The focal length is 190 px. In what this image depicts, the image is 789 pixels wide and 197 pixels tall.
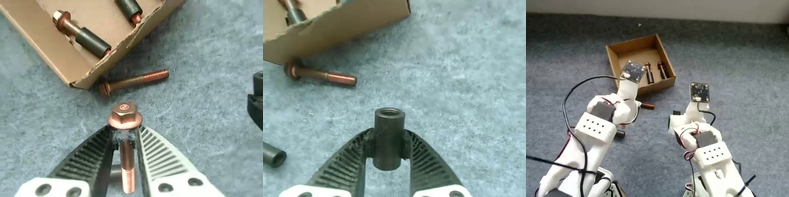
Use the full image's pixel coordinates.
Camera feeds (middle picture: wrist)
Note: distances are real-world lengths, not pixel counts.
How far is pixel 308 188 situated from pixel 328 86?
0.136 m

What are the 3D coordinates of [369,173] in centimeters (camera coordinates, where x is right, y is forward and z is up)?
(-2.3, 17.3, -7.0)

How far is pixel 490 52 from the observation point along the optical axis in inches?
6.43

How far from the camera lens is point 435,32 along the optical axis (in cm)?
17.7

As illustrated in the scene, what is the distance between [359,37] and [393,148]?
0.425ft

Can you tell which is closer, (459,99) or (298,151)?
(459,99)

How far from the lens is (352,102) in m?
0.187

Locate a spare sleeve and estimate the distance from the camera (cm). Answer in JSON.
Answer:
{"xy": [272, 154], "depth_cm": 18.2}

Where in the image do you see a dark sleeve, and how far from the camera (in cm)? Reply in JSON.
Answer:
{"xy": [388, 131], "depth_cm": 10.9}

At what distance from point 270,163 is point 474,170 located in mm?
189

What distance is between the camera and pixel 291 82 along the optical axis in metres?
0.206

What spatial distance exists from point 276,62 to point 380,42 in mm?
111

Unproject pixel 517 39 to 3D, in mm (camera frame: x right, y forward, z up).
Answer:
(107, 160, 51)

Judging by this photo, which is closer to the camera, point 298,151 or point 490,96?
point 490,96

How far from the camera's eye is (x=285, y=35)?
0.517ft

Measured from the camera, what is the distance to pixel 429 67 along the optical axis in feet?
0.570

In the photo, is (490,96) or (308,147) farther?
(308,147)

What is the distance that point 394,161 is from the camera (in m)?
0.115

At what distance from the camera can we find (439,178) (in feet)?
0.270

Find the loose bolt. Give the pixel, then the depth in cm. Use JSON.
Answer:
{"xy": [320, 75], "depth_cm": 18.9}
